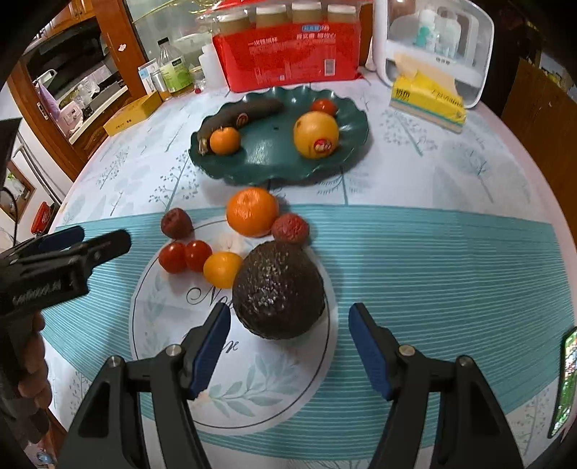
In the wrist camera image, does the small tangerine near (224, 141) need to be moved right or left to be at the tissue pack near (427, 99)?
right

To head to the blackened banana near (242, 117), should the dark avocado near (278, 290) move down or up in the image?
up

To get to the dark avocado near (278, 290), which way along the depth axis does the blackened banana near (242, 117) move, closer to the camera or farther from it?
closer

